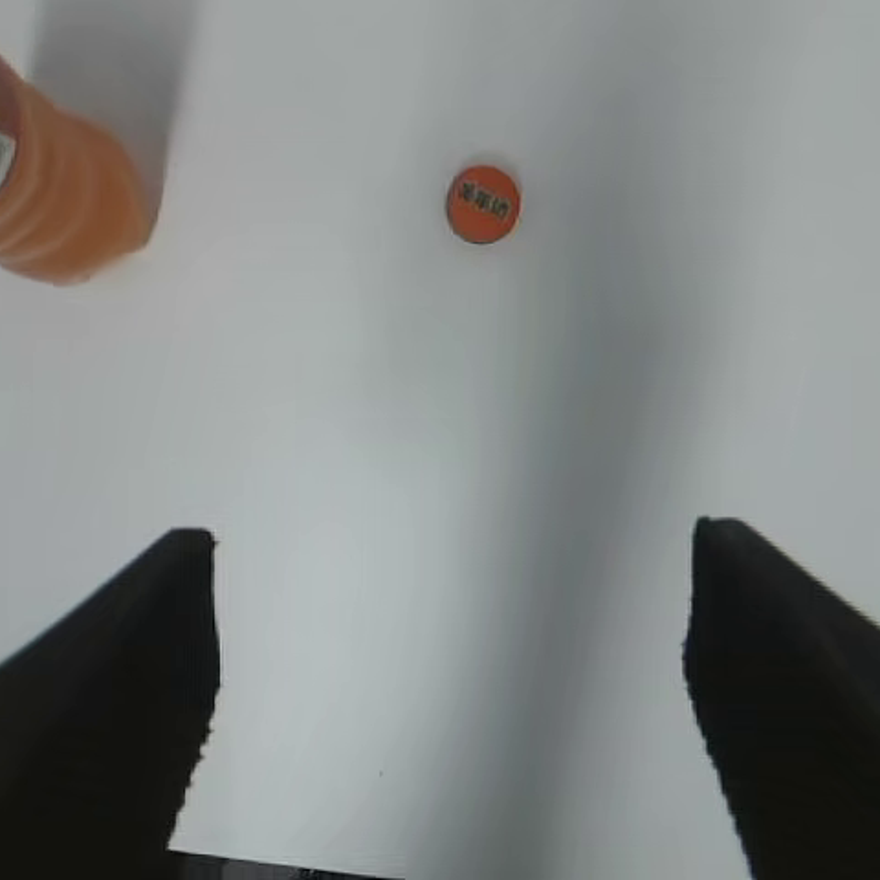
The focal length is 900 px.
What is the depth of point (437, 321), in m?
0.35
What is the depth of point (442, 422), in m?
0.35
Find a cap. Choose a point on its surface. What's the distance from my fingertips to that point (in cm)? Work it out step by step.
Where the fingertips would meet: at (459, 595), depth ≈ 12.1 cm
Cap: at (483, 202), depth ≈ 34.9 cm
Forward = object depth − fingertip depth = 34.9 − 12.1 = 22.8 cm
Right of the fingertips ≈ 0.7 cm
Down from the fingertips ≈ -10.5 cm
Total distance = √(forward² + right² + down²) = √(22.8² + 0.7² + (-10.5)²) = 25.1 cm
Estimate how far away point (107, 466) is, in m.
0.35
